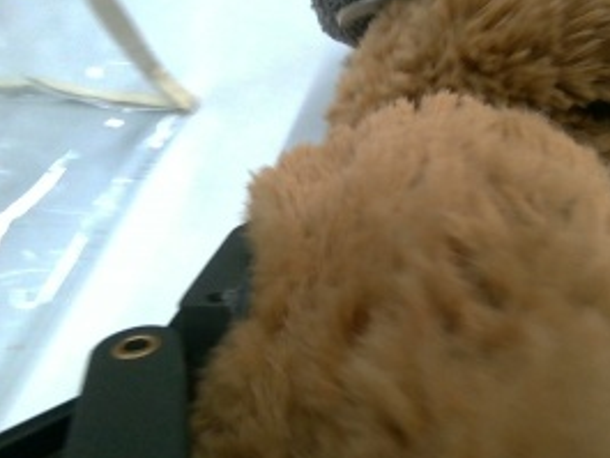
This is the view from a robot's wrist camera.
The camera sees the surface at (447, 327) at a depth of 6.3 centimetres.
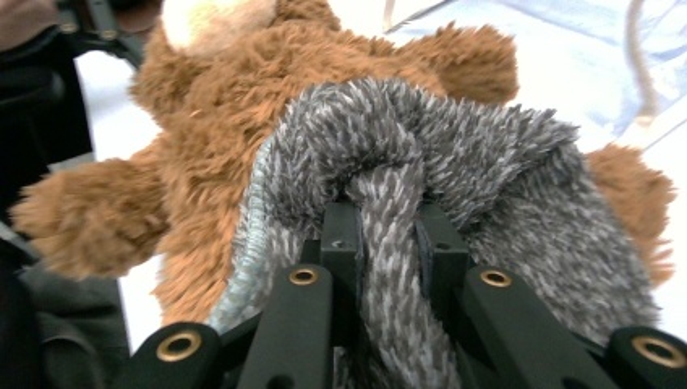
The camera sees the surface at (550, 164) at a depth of 9.9 centimetres.
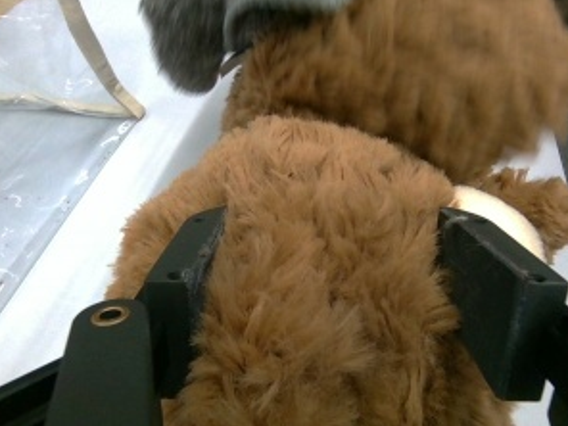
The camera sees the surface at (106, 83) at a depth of 28.1 centimetres.
